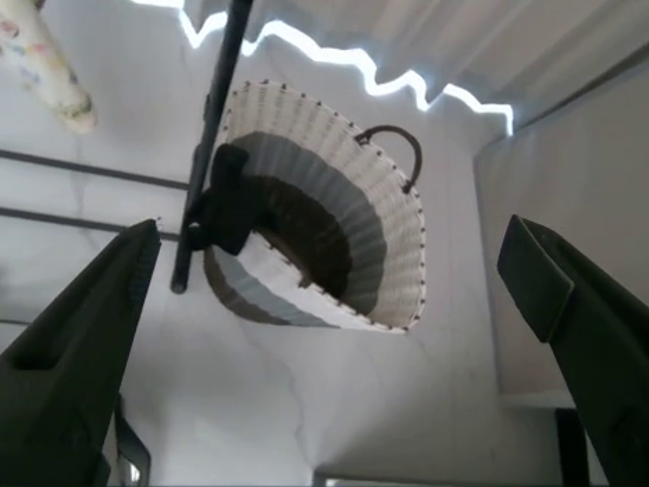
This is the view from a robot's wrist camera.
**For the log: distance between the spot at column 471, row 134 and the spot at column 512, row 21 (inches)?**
around 18 inches

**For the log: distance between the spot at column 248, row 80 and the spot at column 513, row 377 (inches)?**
around 46 inches

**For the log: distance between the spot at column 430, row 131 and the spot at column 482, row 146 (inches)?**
around 8 inches

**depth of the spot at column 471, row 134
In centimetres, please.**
around 153 centimetres

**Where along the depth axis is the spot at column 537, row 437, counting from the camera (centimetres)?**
around 142 centimetres

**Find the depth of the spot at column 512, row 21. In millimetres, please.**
around 1092 millimetres

